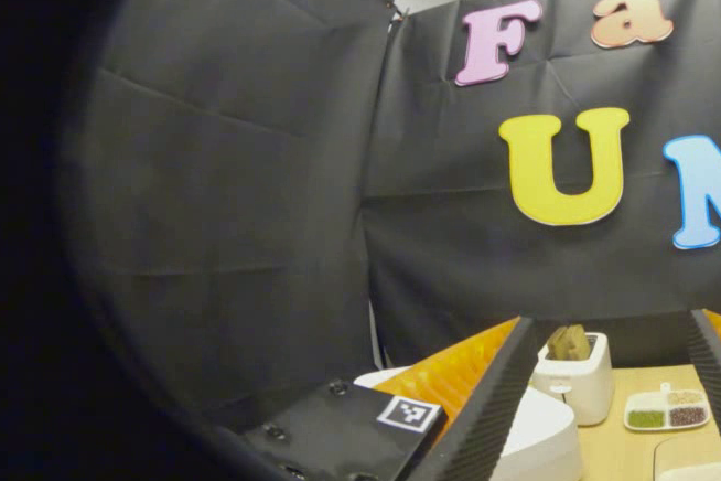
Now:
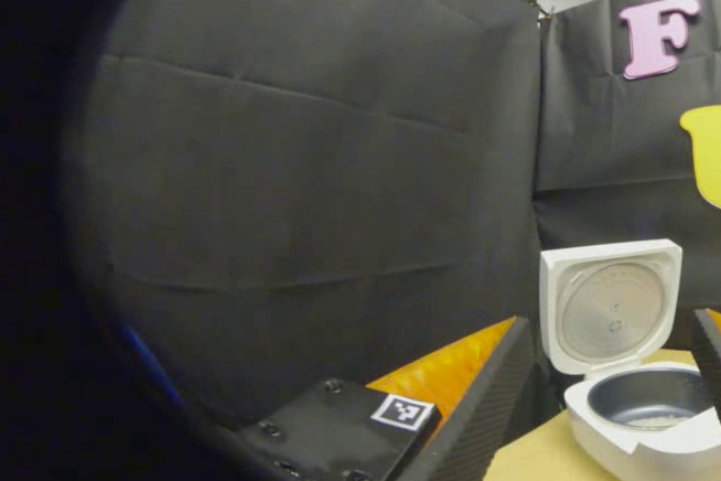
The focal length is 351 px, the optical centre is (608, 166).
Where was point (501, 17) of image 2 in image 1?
[350, 17]
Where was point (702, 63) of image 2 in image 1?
[532, 71]
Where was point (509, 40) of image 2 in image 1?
[354, 41]
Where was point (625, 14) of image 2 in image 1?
[469, 19]
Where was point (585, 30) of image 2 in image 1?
[430, 33]
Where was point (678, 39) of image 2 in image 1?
[513, 45]
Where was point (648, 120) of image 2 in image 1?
[472, 128]
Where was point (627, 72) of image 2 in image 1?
[459, 78]
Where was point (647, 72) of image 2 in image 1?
[477, 78]
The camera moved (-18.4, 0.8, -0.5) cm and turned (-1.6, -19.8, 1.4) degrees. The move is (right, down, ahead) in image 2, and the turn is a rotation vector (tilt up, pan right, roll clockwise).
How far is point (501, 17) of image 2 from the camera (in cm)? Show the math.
Same point in image 1: (350, 17)
Lens distortion: too large to triangulate
Depth ≈ 119.5 cm
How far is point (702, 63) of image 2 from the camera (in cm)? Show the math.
Same point in image 1: (532, 71)
Lens distortion: too large to triangulate
Depth ≈ 104.3 cm
